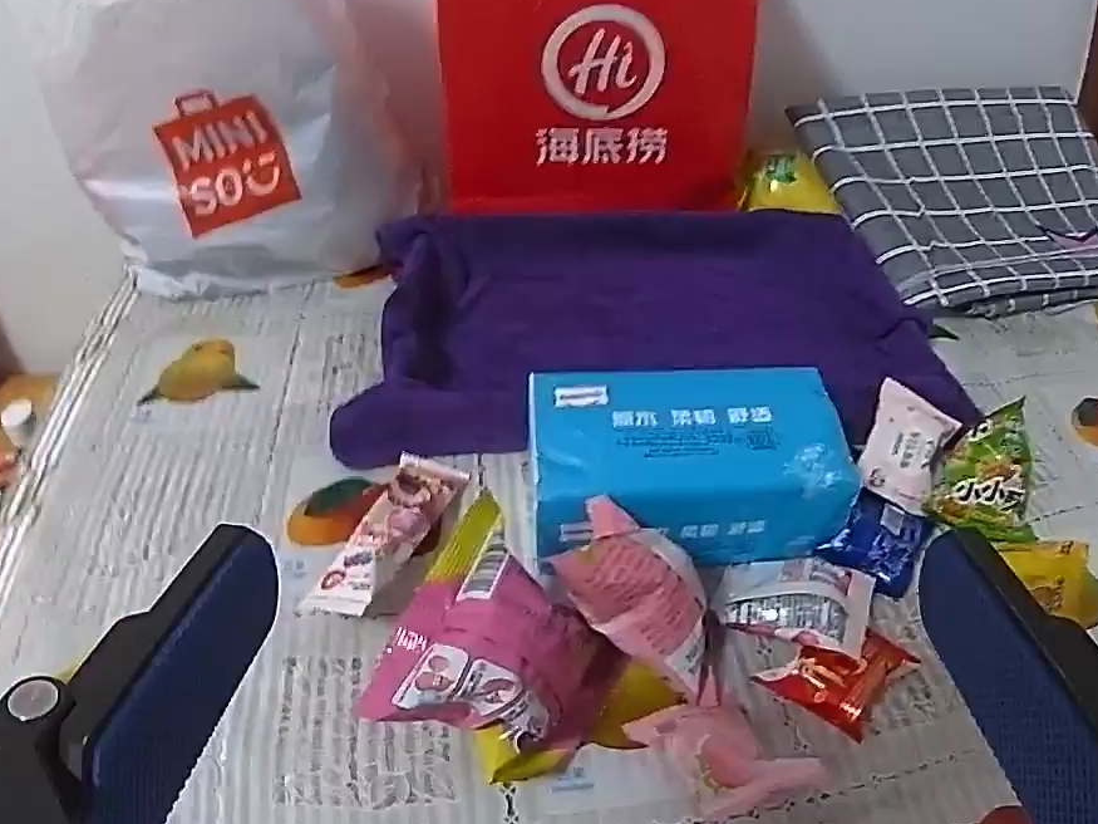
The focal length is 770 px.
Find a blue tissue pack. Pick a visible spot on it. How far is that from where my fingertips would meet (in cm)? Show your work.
Where the fingertips would meet: at (598, 514), depth ≈ 13.1 cm
Blue tissue pack: at (735, 462), depth ≈ 34.6 cm
Ahead = object depth - fingertip depth = 34.6 - 13.1 = 21.5 cm
Right of the fingertips ≈ 6.3 cm
Down from the fingertips ≈ 3.4 cm
Total distance = √(ahead² + right² + down²) = √(21.5² + 6.3² + 3.4²) = 22.7 cm
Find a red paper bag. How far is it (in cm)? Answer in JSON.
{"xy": [596, 15], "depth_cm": 49.7}
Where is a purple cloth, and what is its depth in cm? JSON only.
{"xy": [498, 298], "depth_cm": 54.4}
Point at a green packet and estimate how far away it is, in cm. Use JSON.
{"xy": [986, 474], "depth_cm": 37.2}
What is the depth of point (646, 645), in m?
0.291
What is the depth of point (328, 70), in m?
0.462
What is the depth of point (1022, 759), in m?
0.071
